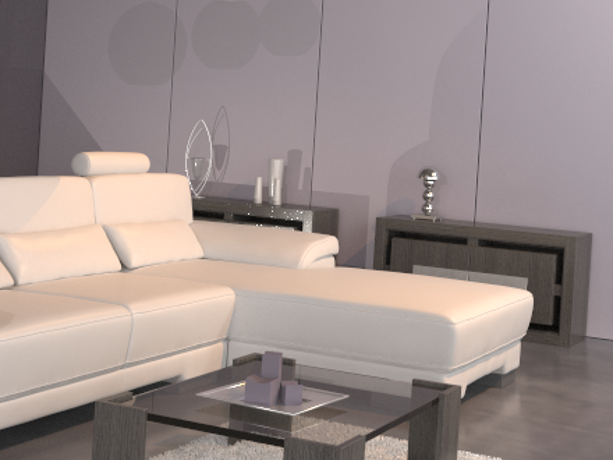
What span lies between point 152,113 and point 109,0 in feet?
2.63

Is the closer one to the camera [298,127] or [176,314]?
[176,314]

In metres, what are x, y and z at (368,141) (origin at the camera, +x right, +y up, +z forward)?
(0.36, 0.51, 7.11)

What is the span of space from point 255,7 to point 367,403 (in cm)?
431

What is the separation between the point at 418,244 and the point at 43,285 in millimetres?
2640

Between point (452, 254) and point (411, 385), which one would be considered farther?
point (452, 254)

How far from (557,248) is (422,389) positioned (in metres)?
3.04

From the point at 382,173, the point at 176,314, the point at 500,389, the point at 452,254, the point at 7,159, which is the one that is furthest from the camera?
the point at 7,159

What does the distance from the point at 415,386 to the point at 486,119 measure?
3.30m

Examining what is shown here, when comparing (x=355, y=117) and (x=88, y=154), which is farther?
(x=355, y=117)

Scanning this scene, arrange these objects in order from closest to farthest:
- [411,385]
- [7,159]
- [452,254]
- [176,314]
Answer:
[411,385]
[176,314]
[452,254]
[7,159]

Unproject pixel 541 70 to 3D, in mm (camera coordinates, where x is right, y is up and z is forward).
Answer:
(1263, 861, 6663)

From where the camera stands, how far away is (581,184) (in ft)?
21.7

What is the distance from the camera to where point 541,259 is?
630 cm

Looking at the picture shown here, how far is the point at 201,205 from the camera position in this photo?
7125 millimetres

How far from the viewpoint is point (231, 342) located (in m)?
4.81

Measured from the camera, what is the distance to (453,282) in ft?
17.2

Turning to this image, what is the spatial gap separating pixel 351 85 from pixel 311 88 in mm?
257

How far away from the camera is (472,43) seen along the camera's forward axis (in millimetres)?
6814

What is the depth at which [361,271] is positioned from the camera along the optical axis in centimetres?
541

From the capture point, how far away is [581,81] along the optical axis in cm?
658

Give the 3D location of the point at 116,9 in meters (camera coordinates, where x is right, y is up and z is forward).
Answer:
(-1.22, 1.41, 7.79)

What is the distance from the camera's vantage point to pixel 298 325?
4.66m
